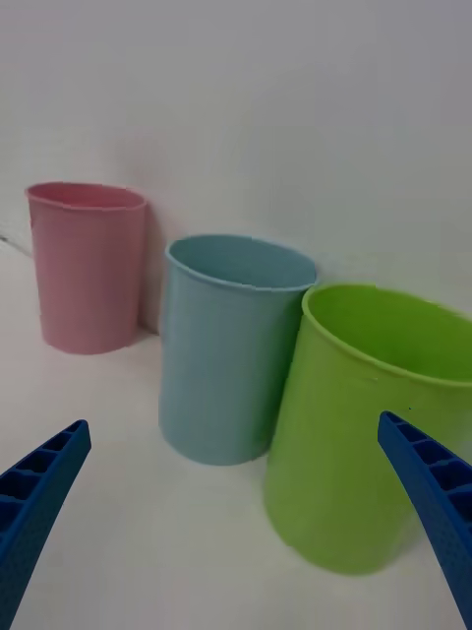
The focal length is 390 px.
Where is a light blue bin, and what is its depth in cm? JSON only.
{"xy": [230, 327], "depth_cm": 35.3}
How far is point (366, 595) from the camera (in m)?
0.332
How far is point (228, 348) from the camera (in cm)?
36.3
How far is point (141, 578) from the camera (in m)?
0.316
